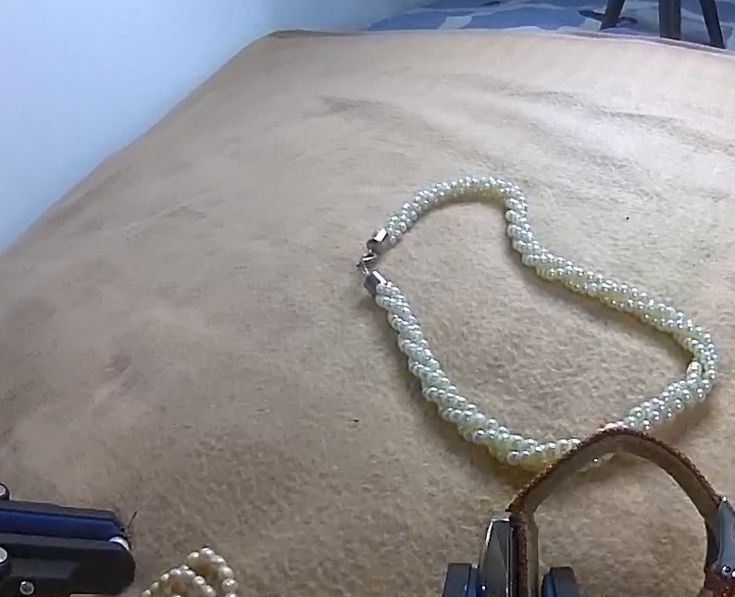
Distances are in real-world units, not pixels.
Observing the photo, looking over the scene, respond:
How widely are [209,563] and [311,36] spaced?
56.5 cm

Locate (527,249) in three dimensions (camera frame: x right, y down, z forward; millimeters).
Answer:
(60, -20, 213)

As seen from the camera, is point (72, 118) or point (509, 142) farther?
point (72, 118)

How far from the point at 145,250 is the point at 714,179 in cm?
30.2

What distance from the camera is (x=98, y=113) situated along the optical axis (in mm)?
487

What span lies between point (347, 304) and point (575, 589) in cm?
14.8

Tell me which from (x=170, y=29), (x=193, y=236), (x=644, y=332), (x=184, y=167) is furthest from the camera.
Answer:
(x=170, y=29)

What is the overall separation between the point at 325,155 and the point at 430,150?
2.66 inches

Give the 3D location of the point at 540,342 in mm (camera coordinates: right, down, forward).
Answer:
(56, 13, 178)

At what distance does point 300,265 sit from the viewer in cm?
25.2

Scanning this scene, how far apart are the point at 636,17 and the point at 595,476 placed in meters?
0.544

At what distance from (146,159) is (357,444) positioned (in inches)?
14.65

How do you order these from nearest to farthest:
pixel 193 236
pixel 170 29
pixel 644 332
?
pixel 644 332 → pixel 193 236 → pixel 170 29

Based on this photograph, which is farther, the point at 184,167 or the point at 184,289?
the point at 184,167

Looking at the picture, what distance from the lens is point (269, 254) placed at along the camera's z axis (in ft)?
0.880

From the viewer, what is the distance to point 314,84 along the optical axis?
461mm

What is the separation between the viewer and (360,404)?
0.180m

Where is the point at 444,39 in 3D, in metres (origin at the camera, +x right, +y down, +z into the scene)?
(0.057, -0.240, 0.482)

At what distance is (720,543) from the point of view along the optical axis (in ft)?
0.312

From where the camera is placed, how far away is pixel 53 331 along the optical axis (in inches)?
11.35

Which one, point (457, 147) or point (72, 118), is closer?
point (457, 147)

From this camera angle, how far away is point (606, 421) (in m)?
0.149

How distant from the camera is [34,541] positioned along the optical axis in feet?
0.464
